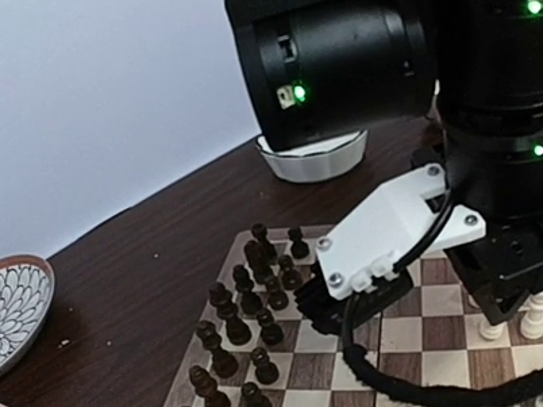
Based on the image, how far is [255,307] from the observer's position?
1.130 ft

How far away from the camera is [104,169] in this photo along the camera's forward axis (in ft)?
1.94

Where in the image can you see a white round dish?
[314,153]

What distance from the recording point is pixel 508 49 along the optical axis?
132 millimetres

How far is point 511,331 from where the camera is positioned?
0.27 meters

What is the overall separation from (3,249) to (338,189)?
0.44 m

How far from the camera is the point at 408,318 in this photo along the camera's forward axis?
0.30 m

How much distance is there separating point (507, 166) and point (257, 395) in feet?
0.63

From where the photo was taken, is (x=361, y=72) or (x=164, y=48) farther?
(x=164, y=48)

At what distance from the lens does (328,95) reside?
13.9 centimetres

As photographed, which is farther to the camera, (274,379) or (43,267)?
(43,267)

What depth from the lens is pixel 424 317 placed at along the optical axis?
298 mm

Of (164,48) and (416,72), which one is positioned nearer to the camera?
(416,72)

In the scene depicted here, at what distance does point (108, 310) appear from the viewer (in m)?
0.43

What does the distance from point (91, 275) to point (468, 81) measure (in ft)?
1.49

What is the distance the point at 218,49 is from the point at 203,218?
10.49 inches

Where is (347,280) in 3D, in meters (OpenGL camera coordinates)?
(0.033, -0.033, -0.193)

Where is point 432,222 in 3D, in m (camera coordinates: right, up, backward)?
(0.070, -0.008, -0.188)
